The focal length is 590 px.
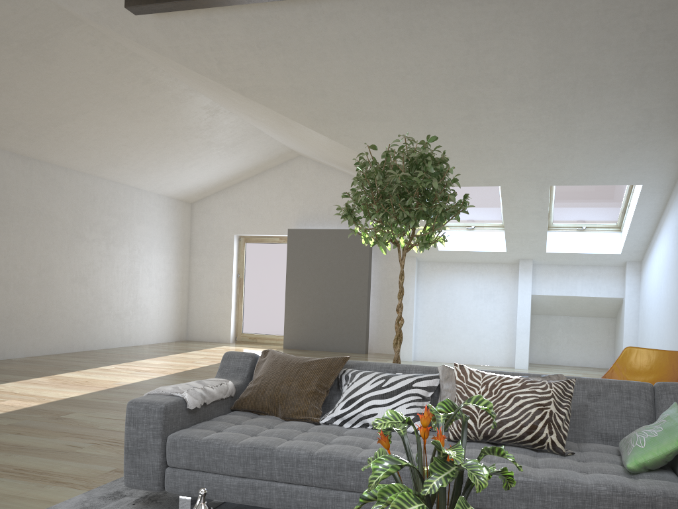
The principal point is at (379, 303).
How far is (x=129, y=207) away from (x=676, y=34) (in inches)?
337

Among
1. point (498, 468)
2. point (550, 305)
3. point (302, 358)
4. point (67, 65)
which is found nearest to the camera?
point (498, 468)

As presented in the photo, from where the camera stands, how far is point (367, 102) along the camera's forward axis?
6.21m

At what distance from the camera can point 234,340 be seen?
11.8m

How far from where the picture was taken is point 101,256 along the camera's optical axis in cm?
952

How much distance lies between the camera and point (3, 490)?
2.95 metres

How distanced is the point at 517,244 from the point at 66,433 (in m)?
6.55

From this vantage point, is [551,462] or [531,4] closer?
[551,462]

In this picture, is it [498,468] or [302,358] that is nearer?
[498,468]

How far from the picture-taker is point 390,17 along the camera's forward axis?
16.8 ft

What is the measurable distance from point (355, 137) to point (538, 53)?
2325 mm

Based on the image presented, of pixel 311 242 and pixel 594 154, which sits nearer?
pixel 594 154

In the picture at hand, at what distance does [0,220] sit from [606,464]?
816 centimetres

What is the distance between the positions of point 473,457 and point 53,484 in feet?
7.22

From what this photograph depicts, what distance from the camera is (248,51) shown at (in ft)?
18.8

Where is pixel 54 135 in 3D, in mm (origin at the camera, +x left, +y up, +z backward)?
(4304, 2219, -7780)

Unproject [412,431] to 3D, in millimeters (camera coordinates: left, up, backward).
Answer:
(-154, -596, -2728)

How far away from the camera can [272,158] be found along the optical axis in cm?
1097

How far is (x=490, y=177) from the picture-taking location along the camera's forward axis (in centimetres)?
722

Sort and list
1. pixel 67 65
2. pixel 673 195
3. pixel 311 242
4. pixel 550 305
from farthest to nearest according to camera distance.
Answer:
pixel 311 242 > pixel 550 305 > pixel 673 195 > pixel 67 65

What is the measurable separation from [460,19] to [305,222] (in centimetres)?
660

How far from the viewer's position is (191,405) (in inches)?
107

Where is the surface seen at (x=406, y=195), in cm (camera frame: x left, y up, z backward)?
(-15, 61, -332)
